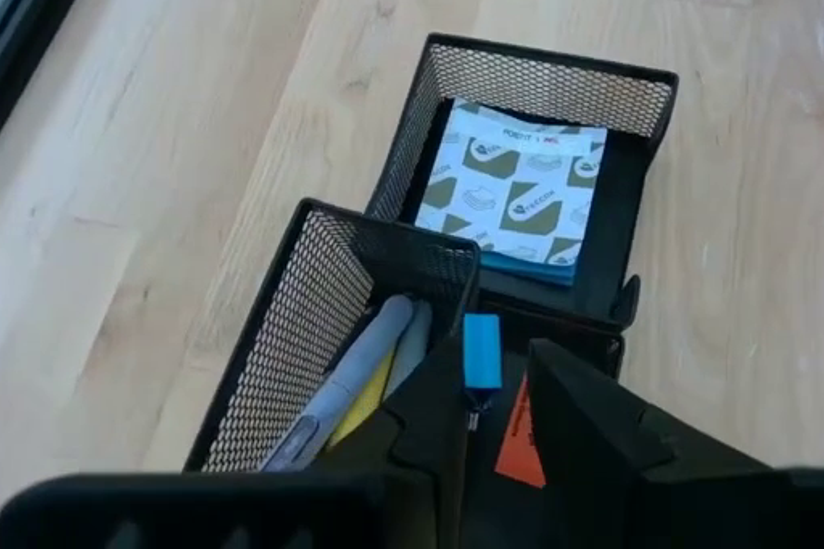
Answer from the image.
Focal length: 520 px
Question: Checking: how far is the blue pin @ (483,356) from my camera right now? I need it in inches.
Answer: 4 inches

